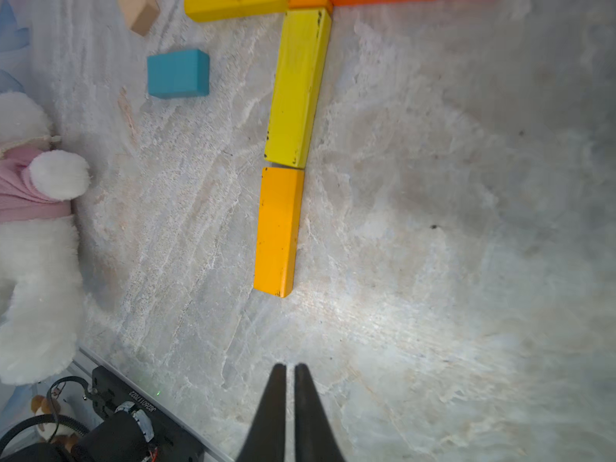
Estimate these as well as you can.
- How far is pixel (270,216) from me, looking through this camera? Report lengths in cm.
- 19.3 cm
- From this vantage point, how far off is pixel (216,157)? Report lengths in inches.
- 8.7 in
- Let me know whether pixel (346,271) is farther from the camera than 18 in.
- no
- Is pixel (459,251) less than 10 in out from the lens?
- yes
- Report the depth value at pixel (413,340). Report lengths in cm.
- 17.9 cm
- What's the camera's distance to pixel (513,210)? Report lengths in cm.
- 15.1 cm
